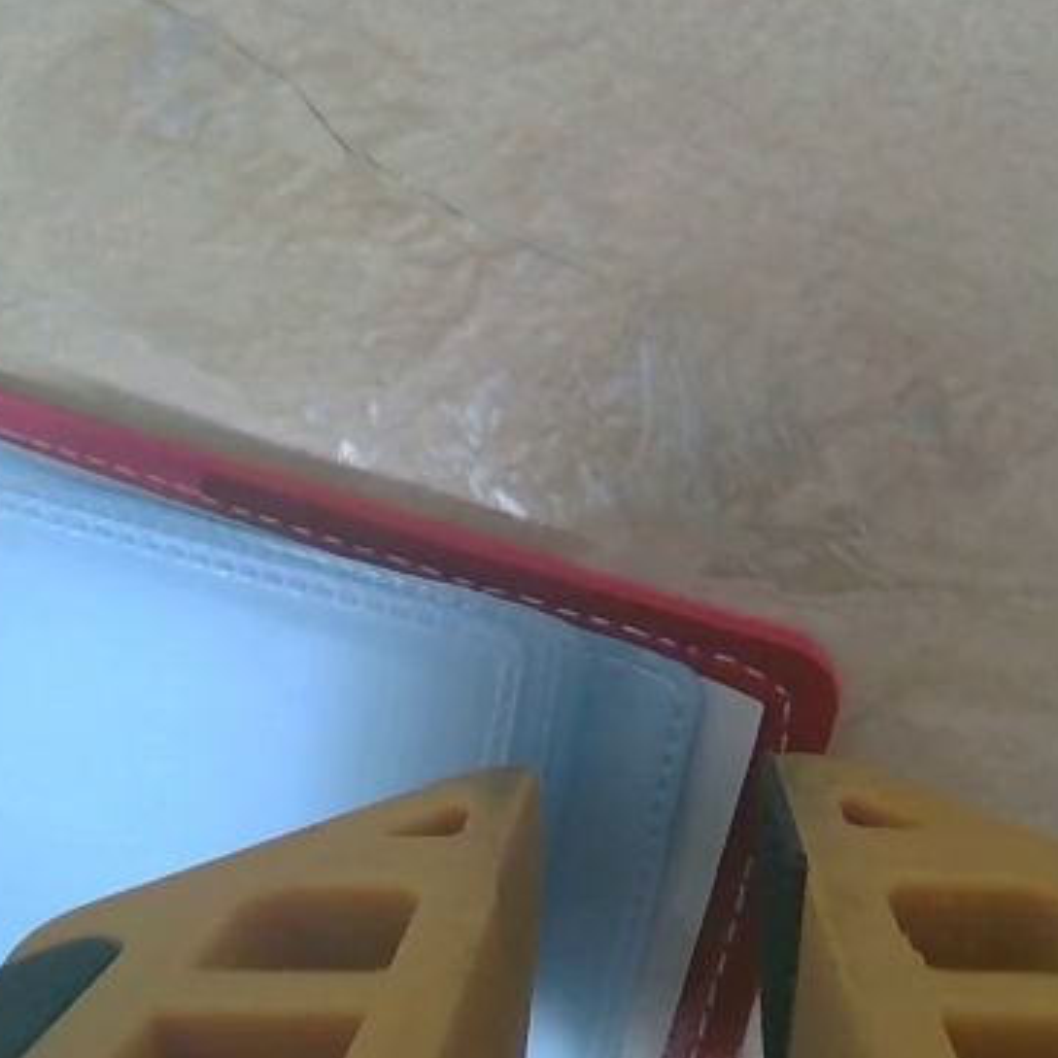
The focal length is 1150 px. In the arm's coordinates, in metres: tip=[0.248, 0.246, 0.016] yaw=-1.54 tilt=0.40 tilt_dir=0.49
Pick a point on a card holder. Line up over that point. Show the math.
Card holder: pixel (310, 508)
Spot straight below the gripper: (662, 800)
Error right in the image ~ -0.031 m
Error up in the image ~ 0.024 m
Image right, in the arm's axes = (cos(yaw), sin(yaw)) = (cos(-1.54), sin(-1.54)) = (0.031, -1.000)
Image up, in the arm's axes = (-sin(yaw), cos(yaw)) = (1.000, 0.031)
Move = error right * image right + error up * image up = -0.031 * (0.031, -1.000) + 0.024 * (1.000, 0.031) = (0.023, 0.032) m
Goal = tip + move = (0.248, 0.246) + (0.023, 0.032) = (0.271, 0.278) m
Length of the move = sqrt(0.023**2 + 0.032**2) = 0.039 m
Lined up before the move (within 0.02 m)? 0.039 >= 0.02, so no
